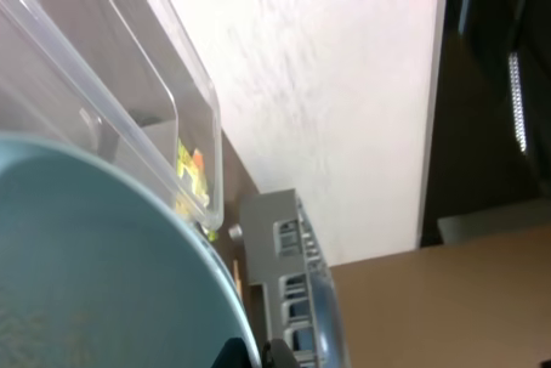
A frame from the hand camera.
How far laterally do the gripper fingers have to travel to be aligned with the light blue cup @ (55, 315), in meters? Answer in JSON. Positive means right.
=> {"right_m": -0.071}
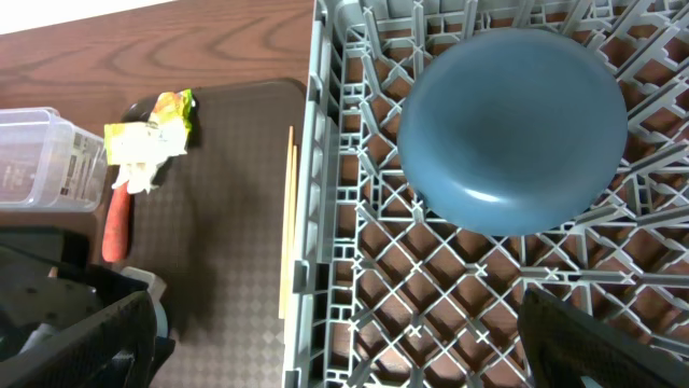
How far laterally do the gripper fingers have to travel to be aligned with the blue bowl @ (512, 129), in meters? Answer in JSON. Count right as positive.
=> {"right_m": 0.140}
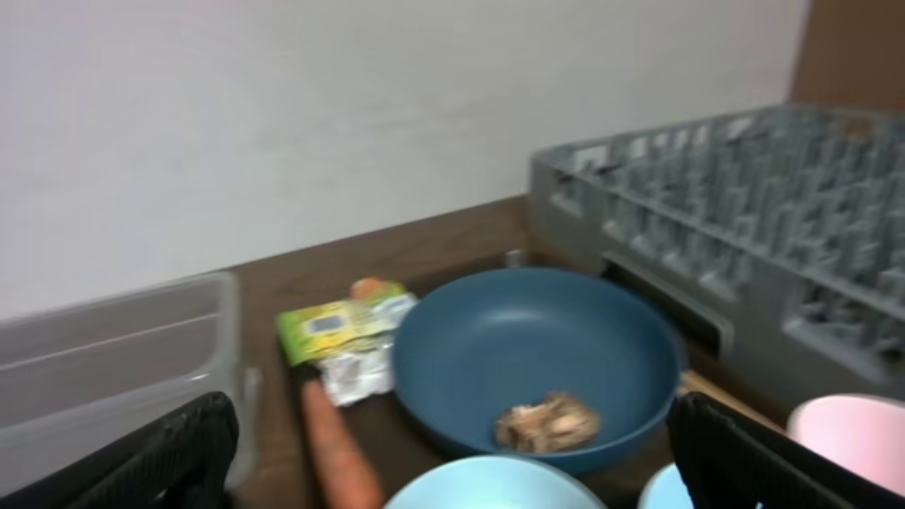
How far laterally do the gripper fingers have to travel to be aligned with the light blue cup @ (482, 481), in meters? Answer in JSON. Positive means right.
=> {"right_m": 0.015}
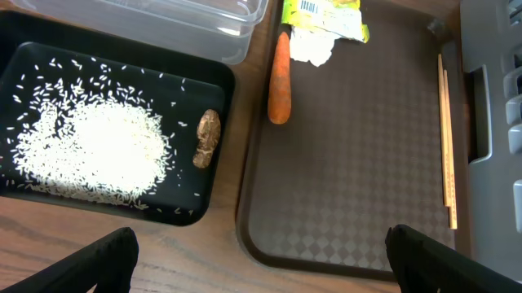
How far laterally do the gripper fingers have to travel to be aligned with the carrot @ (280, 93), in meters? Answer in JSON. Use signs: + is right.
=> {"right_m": 0.021}
